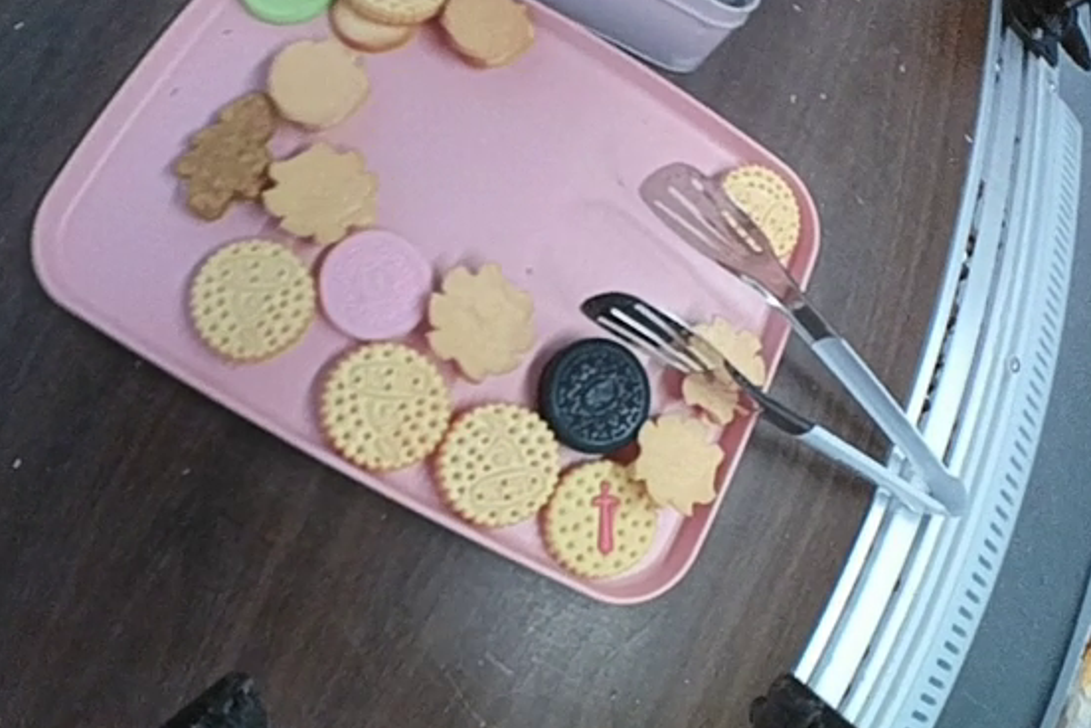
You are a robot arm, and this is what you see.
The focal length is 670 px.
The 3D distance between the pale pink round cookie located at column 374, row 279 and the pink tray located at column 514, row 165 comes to three inches.
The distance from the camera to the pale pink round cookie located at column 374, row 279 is ten inches.
